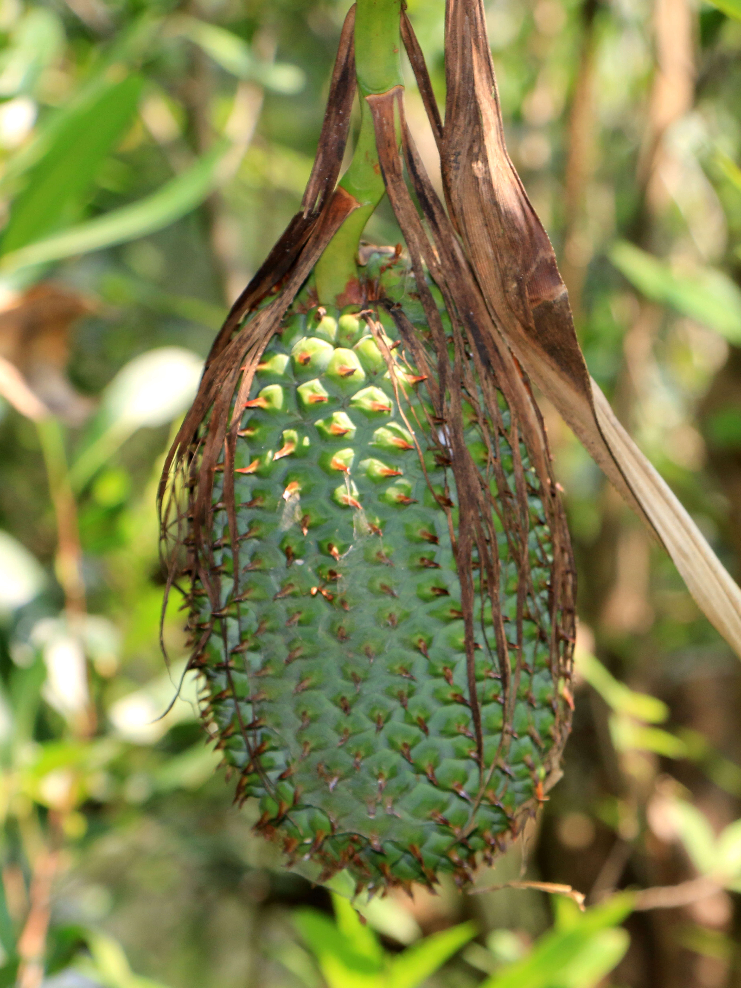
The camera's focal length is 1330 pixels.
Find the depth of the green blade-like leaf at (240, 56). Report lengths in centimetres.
About 62.8 centimetres.
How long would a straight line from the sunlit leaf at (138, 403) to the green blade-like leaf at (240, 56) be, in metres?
About 0.173 metres.
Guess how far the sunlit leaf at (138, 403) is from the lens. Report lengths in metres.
About 0.599 metres.
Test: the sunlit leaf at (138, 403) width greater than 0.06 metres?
No.
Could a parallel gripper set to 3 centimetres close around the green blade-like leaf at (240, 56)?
Yes.
